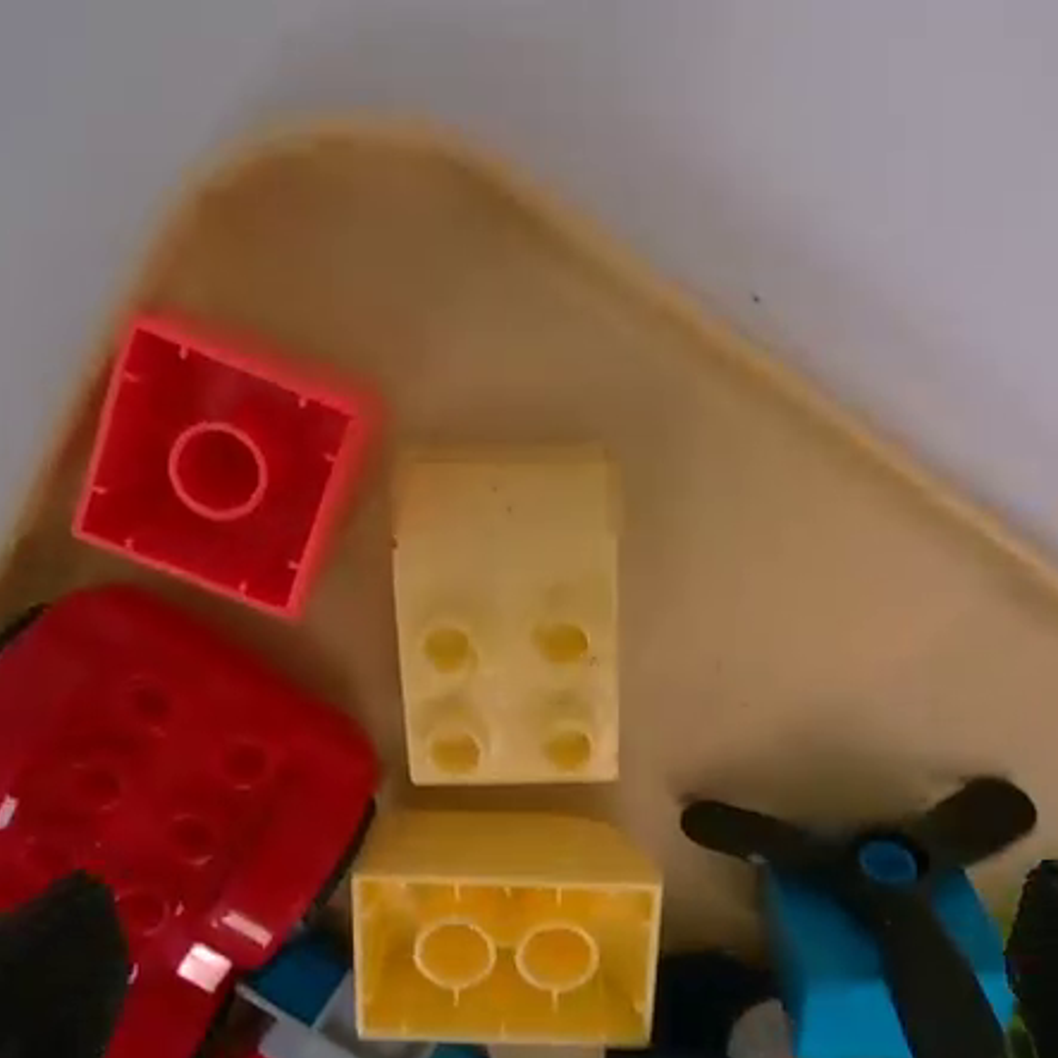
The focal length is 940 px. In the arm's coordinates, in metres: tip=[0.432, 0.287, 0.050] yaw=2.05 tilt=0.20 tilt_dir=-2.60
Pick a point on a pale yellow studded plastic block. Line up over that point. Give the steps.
Pale yellow studded plastic block: pixel (507, 610)
Going straight down, the gripper lands at: (572, 732)
Offset right in the picture ≈ -0.010 m
Offset up in the picture ≈ 0.018 m
Picture right, in the arm's axes = (cos(yaw), sin(yaw)) = (cos(2.05), sin(2.05)) = (-0.461, 0.887)
Picture up, in the arm's axes = (-sin(yaw), cos(yaw)) = (-0.887, -0.461)
Move = offset right × picture right + offset up × picture up = -0.010 × (-0.461, 0.887) + 0.018 × (-0.887, -0.461) = (-0.011, -0.017) m
New position = tip + move = (0.432, 0.287) + (-0.011, -0.017) = (0.421, 0.270) m
Distance to move = √((-0.011)² + (-0.017)²) = 0.02025 m
Lined up already (within 0.02 m)? 0.02025 ≥ 0.02, so no
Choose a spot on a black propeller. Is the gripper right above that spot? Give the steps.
Black propeller: pixel (927, 968)
Going straight down, the gripper lands at: (572, 732)
Offset right in the picture ≈ 0.051 m
Offset up in the picture ≈ -0.031 m
Picture right, in the arm's axes = (cos(yaw), sin(yaw)) = (cos(2.05), sin(2.05)) = (-0.461, 0.887)
Picture up, in the arm's axes = (-sin(yaw), cos(yaw)) = (-0.887, -0.461)
Move = offset right × picture right + offset up × picture up = 0.051 × (-0.461, 0.887) + (-0.031) × (-0.887, -0.461) = (0.004, 0.060) m
New position = tip + move = (0.432, 0.287) + (0.004, 0.060) = (0.436, 0.347) m
Distance to move = √(0.004² + 0.060²) = 0.060 m
Lined up (within 0.02 m)? 0.060 ≥ 0.02, so no
